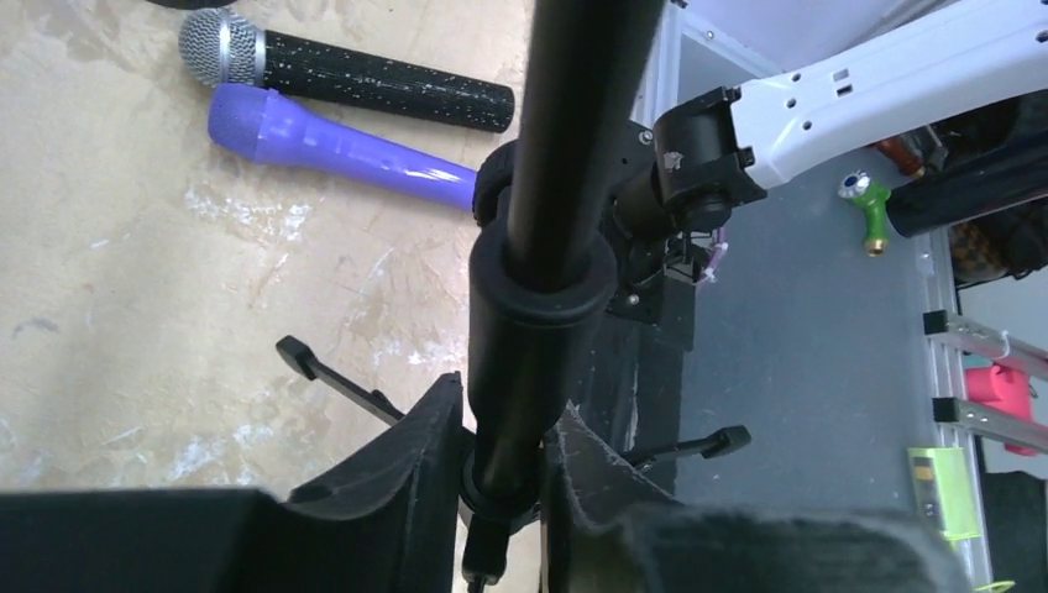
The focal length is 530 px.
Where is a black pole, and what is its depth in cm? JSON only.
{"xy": [591, 33], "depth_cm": 4.3}
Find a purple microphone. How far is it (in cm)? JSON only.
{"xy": [263, 126], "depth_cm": 33.0}
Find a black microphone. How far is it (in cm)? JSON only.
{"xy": [234, 52], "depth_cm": 33.1}
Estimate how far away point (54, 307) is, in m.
0.297
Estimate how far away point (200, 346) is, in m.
0.324
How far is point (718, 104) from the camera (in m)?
0.367
